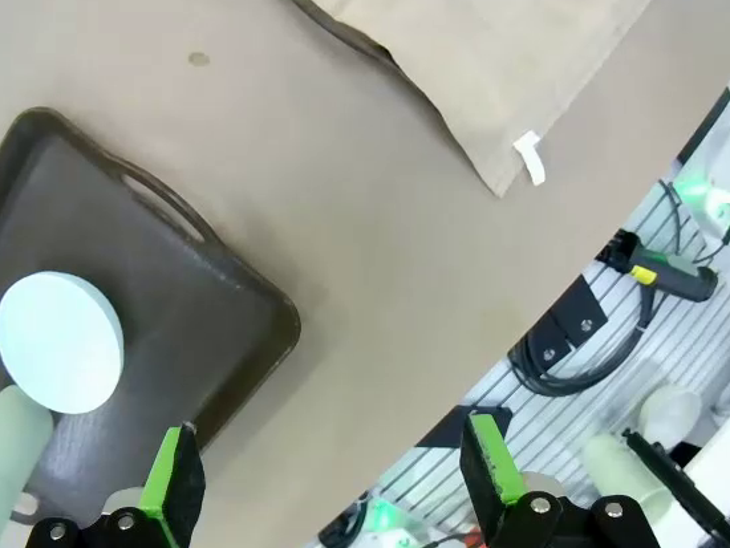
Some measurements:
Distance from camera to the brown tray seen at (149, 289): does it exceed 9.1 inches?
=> Yes.
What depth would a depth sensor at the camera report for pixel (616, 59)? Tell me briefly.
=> About 14.0 inches.
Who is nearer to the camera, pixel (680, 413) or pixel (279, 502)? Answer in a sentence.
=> I'd say pixel (279, 502).
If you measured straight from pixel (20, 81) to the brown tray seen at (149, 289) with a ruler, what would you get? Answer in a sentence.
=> They're about 8.3 inches apart.
